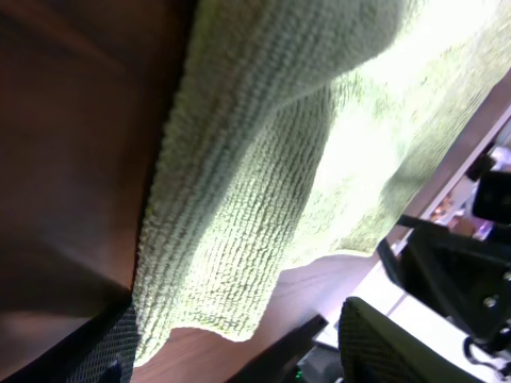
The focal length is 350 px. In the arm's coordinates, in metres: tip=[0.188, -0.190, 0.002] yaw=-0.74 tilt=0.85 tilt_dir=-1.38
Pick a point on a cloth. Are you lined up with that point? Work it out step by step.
Cloth: at (315, 126)
Where the gripper would land, going straight down: (185, 269)
Error right in the image ≈ 0.047 m
Error up in the image ≈ 0.030 m
Image right, in the arm's axes = (cos(yaw), sin(yaw)) = (cos(-0.74), sin(-0.74)) = (0.738, -0.674)
Image up, in the arm's axes = (-sin(yaw), cos(yaw)) = (0.674, 0.738)
Move = error right × image right + error up × image up = 0.047 × (0.738, -0.674) + 0.030 × (0.674, 0.738) = (0.055, -0.010) m
New position = tip + move = (0.188, -0.190) + (0.055, -0.010) = (0.243, -0.200) m
Length of the move = √(0.055² + (-0.010)²) = 0.056 m
Lined up (within 0.02 m)? 0.056 ≥ 0.02, so no
